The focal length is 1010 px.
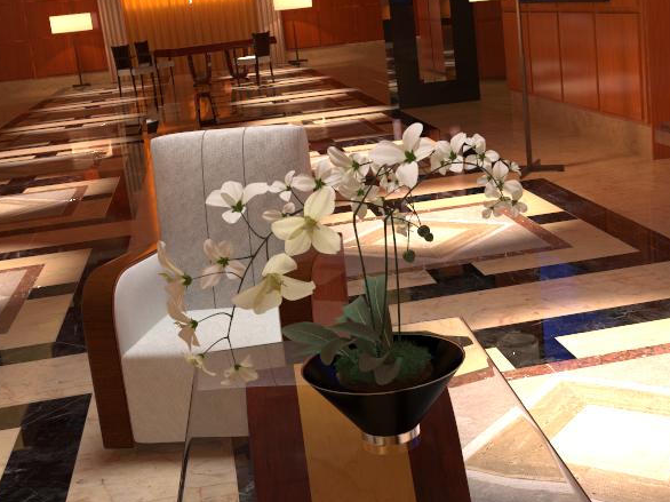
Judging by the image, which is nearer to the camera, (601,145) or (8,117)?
(601,145)

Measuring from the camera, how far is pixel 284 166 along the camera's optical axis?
3435mm

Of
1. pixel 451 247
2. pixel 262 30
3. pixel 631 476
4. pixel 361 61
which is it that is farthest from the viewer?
pixel 262 30

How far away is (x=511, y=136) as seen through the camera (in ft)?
29.1

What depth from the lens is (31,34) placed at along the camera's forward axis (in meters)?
21.9

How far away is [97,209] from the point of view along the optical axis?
763 centimetres

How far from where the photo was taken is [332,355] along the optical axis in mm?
1868

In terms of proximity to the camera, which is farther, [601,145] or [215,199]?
[601,145]

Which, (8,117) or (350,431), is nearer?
(350,431)

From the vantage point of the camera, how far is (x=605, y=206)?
233 inches

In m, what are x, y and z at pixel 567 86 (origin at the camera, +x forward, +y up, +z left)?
(8.47, 1.40, -1.98)

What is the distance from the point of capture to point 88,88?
68.8 ft

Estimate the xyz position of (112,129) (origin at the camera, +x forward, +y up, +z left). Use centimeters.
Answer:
(1289, 153, 279)

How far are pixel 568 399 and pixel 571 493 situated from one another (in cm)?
161

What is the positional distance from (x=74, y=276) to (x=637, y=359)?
333 centimetres

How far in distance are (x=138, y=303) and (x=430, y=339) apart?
1.43 metres

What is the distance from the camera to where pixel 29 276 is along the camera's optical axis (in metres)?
5.87

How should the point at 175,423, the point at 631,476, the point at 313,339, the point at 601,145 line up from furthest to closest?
the point at 601,145 → the point at 175,423 → the point at 631,476 → the point at 313,339

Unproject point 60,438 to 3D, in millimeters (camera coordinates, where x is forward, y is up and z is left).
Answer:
(3553, -638, 936)

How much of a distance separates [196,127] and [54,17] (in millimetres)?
10242

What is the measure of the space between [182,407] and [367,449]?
1.29 metres

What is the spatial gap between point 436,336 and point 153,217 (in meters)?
5.16

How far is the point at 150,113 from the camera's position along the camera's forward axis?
47.2 feet
